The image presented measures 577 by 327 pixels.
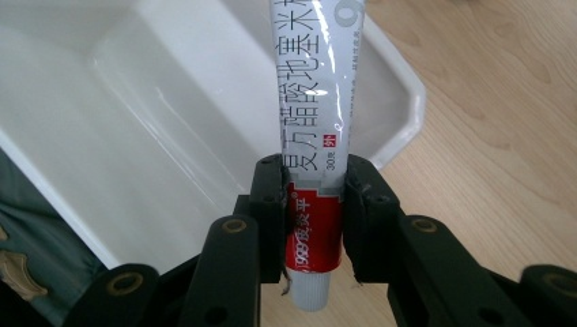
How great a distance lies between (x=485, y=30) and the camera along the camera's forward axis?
0.795 feet

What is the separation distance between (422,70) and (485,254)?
17.1cm

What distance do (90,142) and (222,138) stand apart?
0.333 feet

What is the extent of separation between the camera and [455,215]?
0.259 meters

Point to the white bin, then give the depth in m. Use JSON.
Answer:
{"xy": [136, 116], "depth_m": 0.274}

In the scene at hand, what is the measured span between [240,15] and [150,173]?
0.160m

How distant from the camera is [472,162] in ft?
0.831

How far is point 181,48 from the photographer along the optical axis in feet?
0.870

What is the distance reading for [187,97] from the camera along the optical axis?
0.269 meters

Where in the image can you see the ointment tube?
(316,102)

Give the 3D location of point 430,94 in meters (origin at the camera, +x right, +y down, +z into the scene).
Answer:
(0.122, -0.058, 0.251)

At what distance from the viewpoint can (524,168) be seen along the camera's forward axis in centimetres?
25.0

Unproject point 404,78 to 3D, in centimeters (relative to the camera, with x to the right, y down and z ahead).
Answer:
(5.2, -3.8, 13.2)

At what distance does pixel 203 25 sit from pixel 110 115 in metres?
0.114

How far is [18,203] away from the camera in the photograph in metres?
0.378

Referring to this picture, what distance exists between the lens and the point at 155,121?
0.899 feet
